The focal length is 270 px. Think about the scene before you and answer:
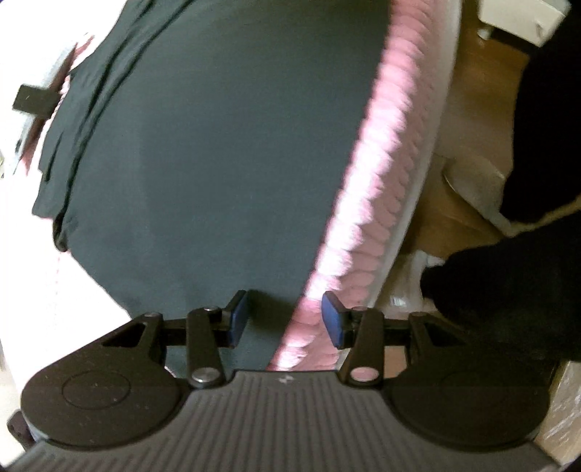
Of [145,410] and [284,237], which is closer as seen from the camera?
[145,410]

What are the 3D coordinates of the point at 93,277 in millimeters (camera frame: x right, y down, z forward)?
(-242, 54, 270)

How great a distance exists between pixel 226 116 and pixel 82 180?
26.4cm

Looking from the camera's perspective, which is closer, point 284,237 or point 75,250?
point 284,237

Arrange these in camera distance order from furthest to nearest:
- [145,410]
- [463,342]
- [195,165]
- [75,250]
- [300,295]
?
[75,250], [195,165], [300,295], [463,342], [145,410]

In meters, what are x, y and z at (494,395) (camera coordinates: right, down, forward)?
(0.048, 0.038, 0.041)

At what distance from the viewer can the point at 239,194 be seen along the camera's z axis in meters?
0.20

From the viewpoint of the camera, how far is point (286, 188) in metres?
0.18

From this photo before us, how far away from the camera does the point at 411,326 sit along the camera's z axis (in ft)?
0.28

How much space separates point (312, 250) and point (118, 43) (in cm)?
56.7

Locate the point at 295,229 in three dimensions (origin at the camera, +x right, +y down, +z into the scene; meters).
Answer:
(0.004, -0.003, 0.174)

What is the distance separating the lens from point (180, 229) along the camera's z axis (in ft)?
0.72

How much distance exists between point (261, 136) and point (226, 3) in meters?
0.26

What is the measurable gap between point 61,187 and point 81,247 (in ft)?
0.49

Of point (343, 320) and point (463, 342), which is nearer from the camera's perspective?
point (463, 342)

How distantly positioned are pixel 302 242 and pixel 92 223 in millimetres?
283

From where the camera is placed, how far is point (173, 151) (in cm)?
23.9

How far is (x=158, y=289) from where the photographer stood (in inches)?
8.64

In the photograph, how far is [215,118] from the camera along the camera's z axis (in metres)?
0.23

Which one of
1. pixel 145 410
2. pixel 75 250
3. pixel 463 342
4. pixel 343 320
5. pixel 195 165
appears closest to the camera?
pixel 145 410

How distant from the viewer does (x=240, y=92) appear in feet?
0.72

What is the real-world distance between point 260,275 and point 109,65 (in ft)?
1.62

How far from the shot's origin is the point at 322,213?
0.552ft
